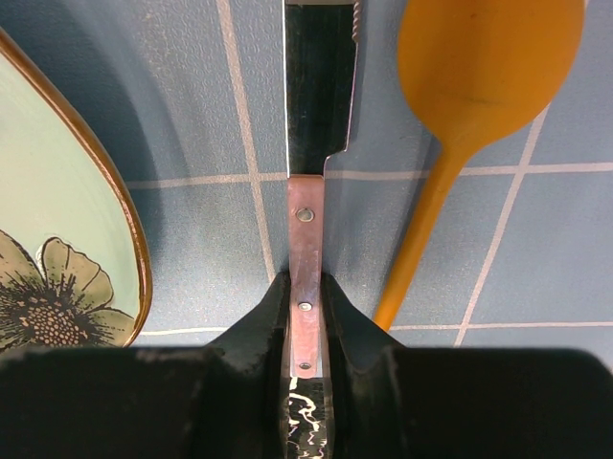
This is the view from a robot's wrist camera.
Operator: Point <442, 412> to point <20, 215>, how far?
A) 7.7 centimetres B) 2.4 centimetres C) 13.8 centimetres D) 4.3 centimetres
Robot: C
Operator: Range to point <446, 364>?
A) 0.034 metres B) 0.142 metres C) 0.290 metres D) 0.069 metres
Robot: A
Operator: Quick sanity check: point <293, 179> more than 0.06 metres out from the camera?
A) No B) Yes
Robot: B
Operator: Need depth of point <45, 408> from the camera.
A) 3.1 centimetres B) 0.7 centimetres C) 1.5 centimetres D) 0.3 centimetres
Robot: A
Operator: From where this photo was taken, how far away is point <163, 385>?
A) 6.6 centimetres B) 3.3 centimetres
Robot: B
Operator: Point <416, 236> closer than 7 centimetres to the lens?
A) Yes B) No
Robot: B
